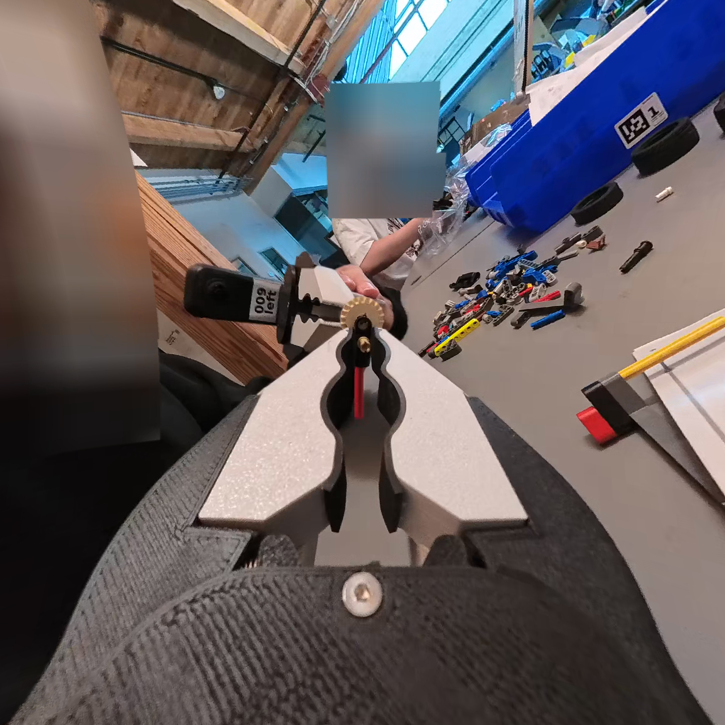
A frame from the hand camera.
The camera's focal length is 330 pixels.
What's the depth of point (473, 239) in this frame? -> 69.4 cm
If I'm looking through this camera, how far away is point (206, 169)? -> 463.5 cm
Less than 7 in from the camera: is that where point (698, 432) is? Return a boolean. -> True
